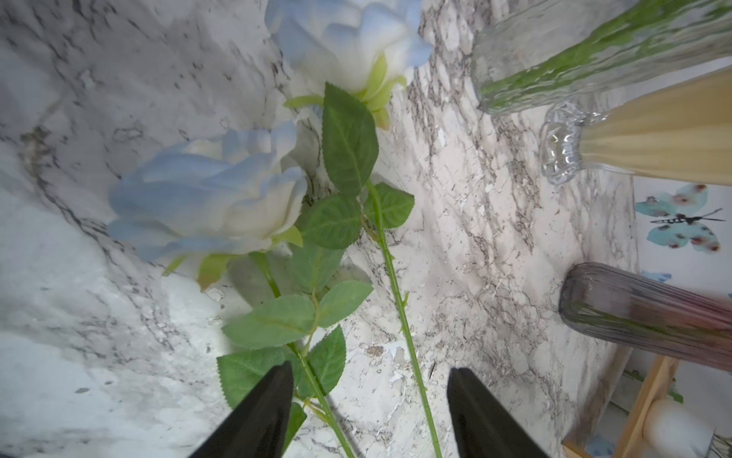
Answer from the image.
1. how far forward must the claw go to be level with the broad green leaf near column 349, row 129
Along the tool axis, the broad green leaf near column 349, row 129 sits beyond the tool tip by 6.2 centimetres.
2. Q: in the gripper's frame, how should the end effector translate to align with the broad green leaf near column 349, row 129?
For a straight-on approach to the broad green leaf near column 349, row 129, shift the end effector 0.9 centimetres left and 7.5 centimetres up.
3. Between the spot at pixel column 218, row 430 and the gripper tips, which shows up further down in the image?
In the image, the spot at pixel column 218, row 430 appears further down.
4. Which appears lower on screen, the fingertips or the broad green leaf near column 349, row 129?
The fingertips are lower in the photo.
